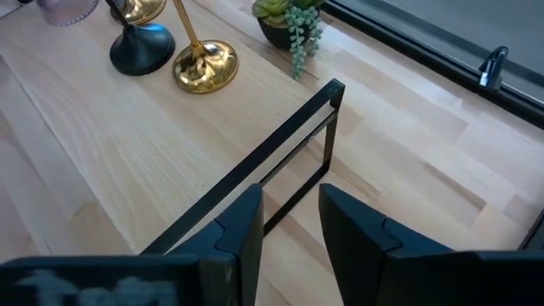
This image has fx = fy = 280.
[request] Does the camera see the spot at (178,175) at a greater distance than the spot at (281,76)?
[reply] No
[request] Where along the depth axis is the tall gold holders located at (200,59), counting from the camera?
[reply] ~25.9 centimeters
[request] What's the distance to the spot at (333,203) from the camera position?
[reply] ~8.8 centimeters
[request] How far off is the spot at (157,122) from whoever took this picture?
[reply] ~25.3 centimeters
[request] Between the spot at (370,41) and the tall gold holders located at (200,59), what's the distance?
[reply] ~32.4 centimeters
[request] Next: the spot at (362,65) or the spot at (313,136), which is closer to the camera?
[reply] The spot at (313,136)
